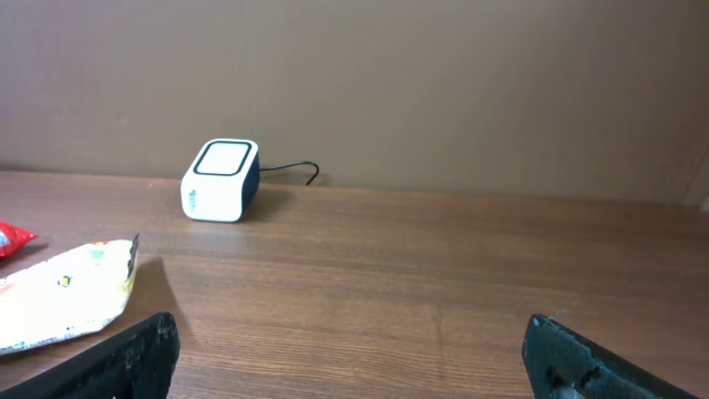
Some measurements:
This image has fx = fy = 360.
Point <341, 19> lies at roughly 52.6 cm from the camera.
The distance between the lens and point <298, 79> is 56.9 cm.
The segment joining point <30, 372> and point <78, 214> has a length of 30.4 cm.
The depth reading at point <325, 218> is 53.2 cm.
